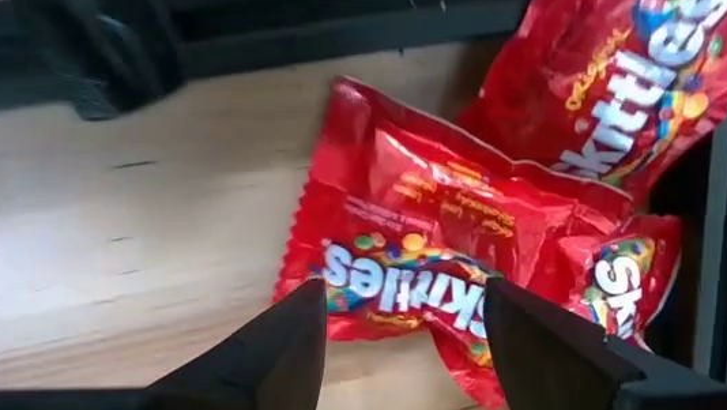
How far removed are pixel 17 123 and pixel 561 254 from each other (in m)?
0.14

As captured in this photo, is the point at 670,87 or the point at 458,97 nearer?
the point at 670,87

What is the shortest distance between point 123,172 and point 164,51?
0.136ft

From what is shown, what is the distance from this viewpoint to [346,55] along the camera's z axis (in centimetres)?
10.4

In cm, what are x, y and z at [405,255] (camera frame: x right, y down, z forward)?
(1.1, 1.4, 11.8)

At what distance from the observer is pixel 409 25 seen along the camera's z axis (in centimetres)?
10.1

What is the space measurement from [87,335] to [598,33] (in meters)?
0.15

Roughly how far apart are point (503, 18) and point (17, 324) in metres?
0.15

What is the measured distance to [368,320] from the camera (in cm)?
12.3

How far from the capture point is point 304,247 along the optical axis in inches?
4.77

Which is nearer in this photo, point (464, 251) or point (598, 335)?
point (598, 335)

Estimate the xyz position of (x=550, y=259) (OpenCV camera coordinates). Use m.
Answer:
(0.052, 0.015, 0.121)

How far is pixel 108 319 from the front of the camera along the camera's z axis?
122 mm

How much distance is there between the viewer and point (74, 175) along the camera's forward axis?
0.11m

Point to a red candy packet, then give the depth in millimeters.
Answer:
[424, 270], 118 millimeters

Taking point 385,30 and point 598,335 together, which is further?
point 385,30

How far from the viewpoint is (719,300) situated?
5.19 inches

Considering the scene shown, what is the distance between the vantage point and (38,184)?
4.35 inches
